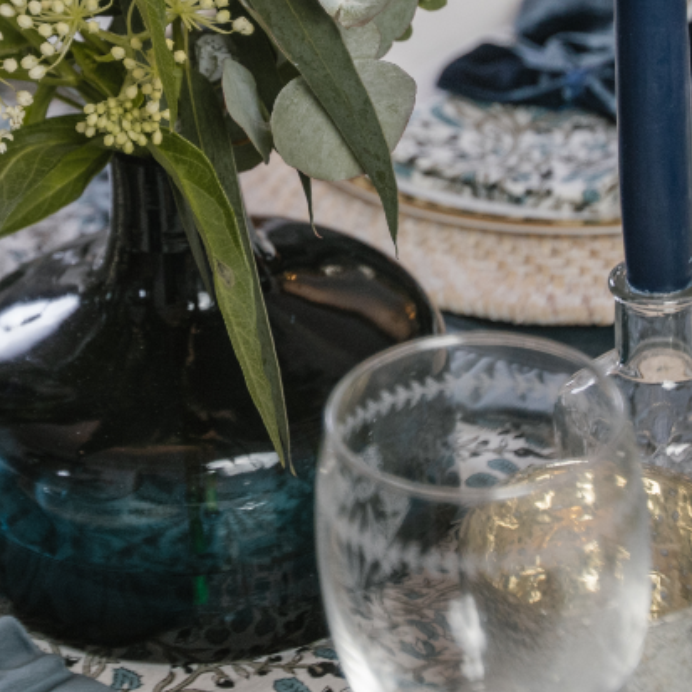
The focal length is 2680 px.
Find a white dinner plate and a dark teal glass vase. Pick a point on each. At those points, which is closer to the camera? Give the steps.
White dinner plate: at (582, 143), depth: about 113.6 cm
Dark teal glass vase: at (154, 433), depth: about 85.1 cm
Comparison: 85.1 < 113.6
Answer: dark teal glass vase
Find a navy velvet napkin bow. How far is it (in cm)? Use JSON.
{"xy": [587, 39], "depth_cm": 121.0}
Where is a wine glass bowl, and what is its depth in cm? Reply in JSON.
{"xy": [485, 550], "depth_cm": 70.3}
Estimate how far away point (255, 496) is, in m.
0.85
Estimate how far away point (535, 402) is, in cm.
76.3
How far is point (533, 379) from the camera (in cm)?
76.1
